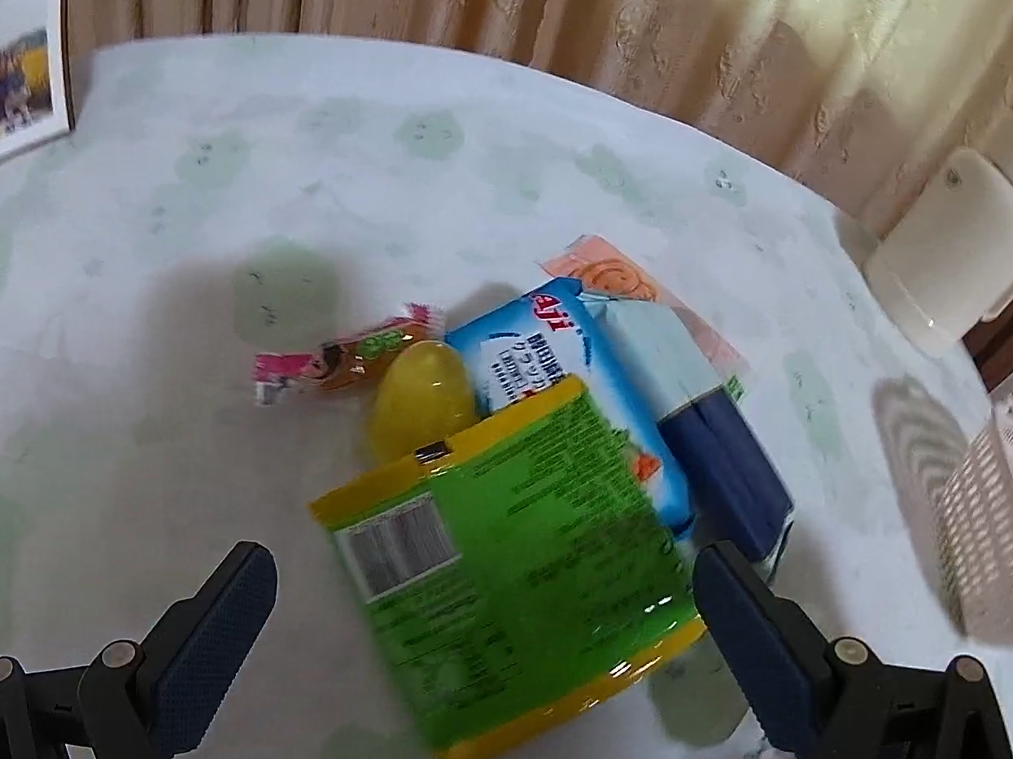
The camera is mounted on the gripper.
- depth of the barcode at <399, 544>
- The camera is 5.2 inches from the barcode at <399, 544>.
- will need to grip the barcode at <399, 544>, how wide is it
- I'd put it at 0.8 inches.
